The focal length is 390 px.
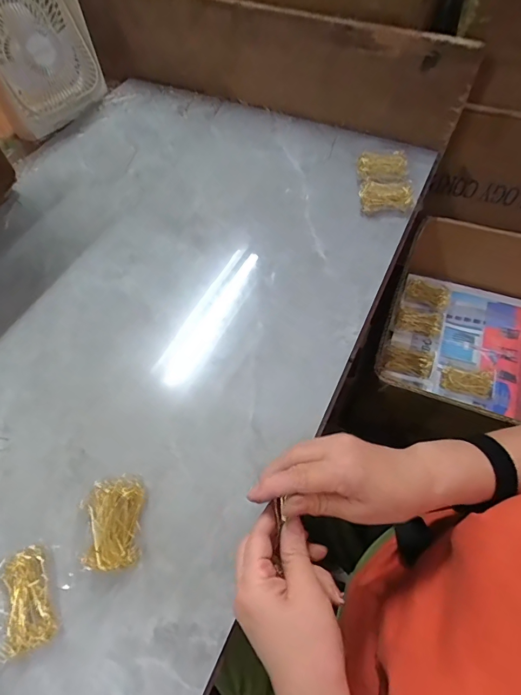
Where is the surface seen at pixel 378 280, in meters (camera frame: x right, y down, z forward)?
(0.151, -0.086, 0.499)

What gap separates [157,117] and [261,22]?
0.764 ft

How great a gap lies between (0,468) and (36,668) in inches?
6.77

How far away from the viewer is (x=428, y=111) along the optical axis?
0.607 m

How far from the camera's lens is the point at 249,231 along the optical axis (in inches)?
20.96

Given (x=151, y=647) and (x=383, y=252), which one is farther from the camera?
(x=383, y=252)

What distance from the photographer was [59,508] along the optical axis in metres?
0.354

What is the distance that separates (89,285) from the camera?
48.7cm

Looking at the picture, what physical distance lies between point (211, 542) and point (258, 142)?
0.603m

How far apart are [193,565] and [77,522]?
113mm

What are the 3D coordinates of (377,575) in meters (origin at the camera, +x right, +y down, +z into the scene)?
(0.120, 0.234, 0.399)

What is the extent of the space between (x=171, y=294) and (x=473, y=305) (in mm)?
553

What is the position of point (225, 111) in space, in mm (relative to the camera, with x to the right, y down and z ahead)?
(-64, -435, 718)

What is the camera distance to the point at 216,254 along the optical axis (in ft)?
1.703

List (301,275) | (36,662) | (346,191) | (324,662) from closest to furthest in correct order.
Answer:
(324,662)
(36,662)
(301,275)
(346,191)

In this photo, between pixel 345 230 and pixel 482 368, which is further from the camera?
pixel 482 368

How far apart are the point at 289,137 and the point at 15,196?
441mm

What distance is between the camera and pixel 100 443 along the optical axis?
38.5 centimetres

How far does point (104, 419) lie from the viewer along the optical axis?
0.397 metres

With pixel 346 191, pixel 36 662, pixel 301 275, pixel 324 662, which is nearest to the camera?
pixel 324 662

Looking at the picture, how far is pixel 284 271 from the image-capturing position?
0.498m

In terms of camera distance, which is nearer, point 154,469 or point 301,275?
point 154,469

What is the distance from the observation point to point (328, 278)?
1.631 ft
